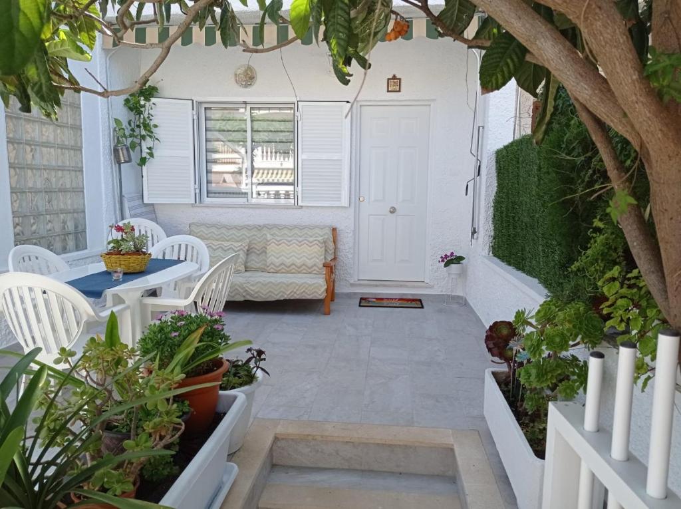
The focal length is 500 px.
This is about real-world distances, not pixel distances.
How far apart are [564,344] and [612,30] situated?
1.22 metres

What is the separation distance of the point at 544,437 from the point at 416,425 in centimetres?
90

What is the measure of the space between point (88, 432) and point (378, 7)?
1266mm

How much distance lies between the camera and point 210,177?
20.6ft

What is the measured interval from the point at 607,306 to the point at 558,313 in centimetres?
22

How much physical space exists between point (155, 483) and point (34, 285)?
154 centimetres

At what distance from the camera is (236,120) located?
6152 mm

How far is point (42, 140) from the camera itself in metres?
4.43

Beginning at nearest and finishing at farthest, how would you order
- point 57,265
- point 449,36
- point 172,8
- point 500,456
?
1. point 449,36
2. point 500,456
3. point 57,265
4. point 172,8

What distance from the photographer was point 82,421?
137 cm

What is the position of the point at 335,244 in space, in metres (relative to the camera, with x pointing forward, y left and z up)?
(6.03, 0.06, 0.12)

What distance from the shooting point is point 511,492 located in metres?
1.92

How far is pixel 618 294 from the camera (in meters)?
1.50

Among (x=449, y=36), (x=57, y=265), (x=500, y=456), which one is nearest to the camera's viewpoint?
(x=449, y=36)

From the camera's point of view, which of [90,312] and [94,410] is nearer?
[94,410]

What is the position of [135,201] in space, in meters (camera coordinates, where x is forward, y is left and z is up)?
(5.93, 2.44, 0.63)

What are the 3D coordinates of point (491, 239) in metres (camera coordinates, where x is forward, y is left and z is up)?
(4.98, -1.50, 0.15)

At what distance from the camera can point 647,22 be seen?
1021mm

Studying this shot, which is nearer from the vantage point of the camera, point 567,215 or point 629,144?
point 629,144

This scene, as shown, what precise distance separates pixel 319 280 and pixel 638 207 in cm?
439

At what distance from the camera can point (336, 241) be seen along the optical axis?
19.8 ft

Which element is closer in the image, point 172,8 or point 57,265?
point 57,265

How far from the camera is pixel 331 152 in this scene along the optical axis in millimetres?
5906
